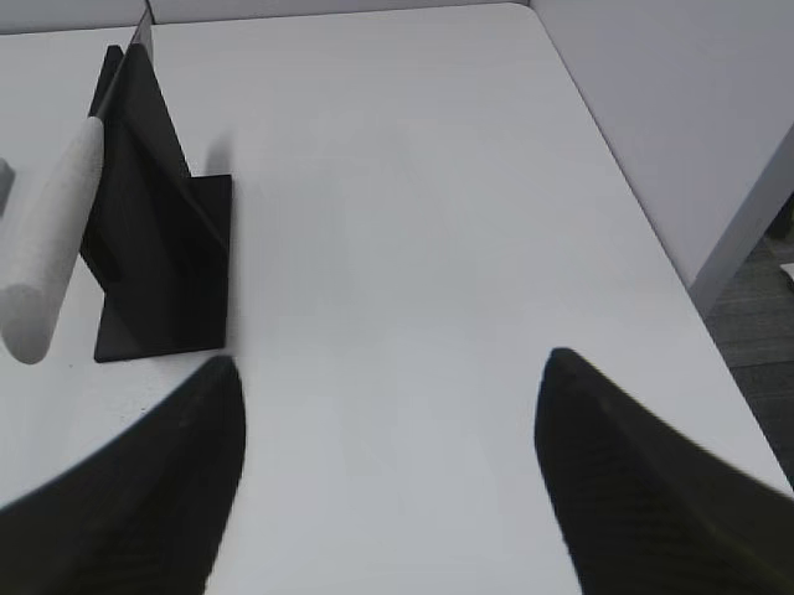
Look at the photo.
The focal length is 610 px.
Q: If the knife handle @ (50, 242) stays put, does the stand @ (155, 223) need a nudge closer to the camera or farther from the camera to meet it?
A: closer
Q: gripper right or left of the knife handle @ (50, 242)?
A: right
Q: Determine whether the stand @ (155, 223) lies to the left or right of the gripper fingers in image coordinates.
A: left
